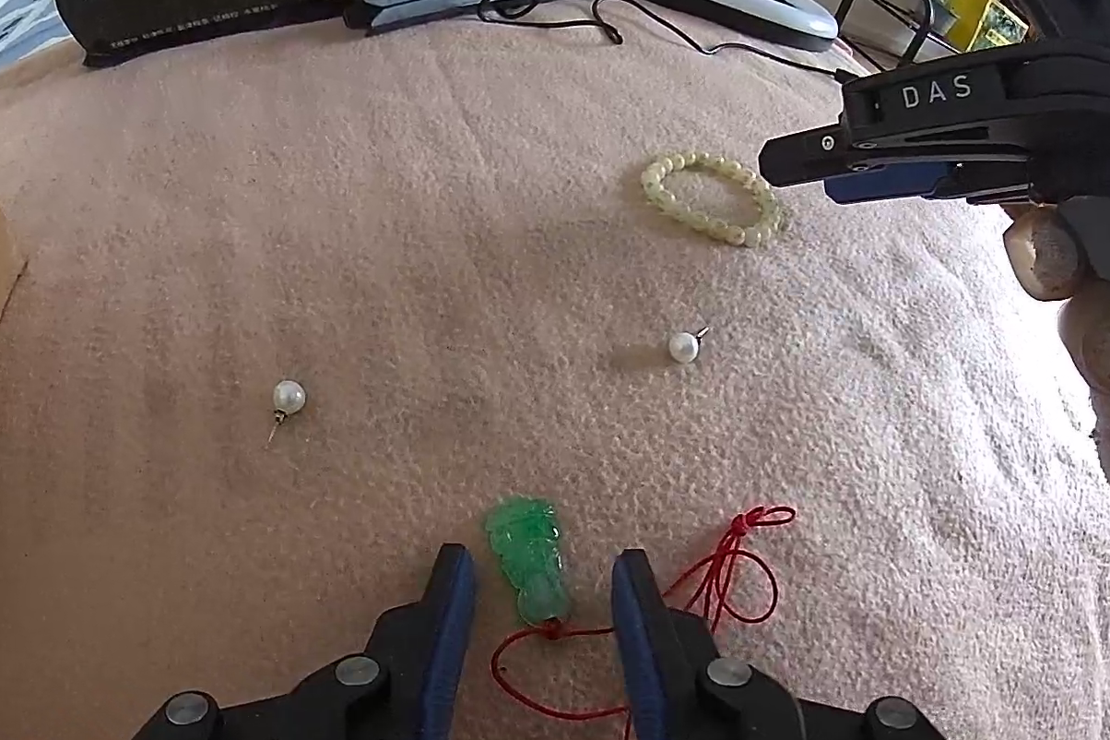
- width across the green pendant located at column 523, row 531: 1.4 centimetres
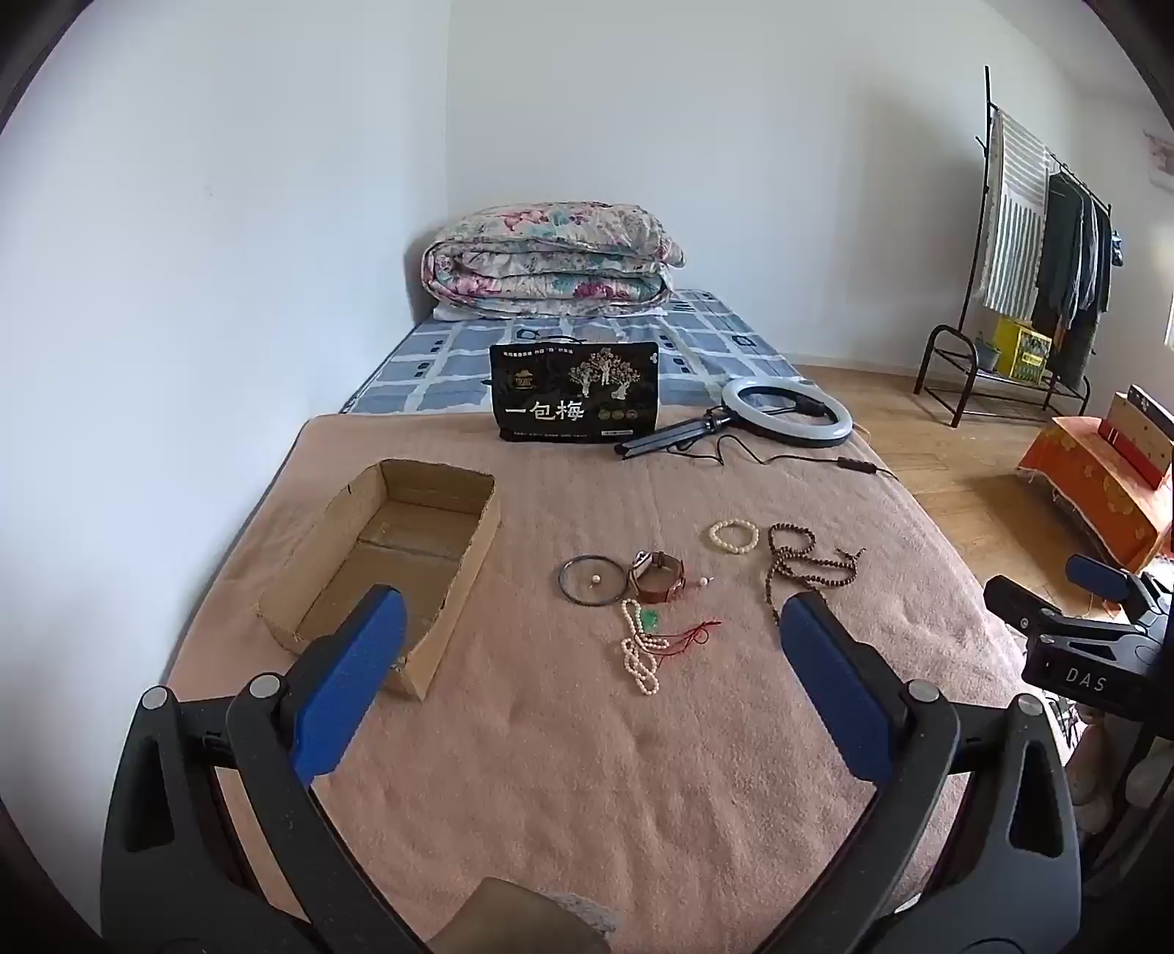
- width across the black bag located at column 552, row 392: 14.2 centimetres
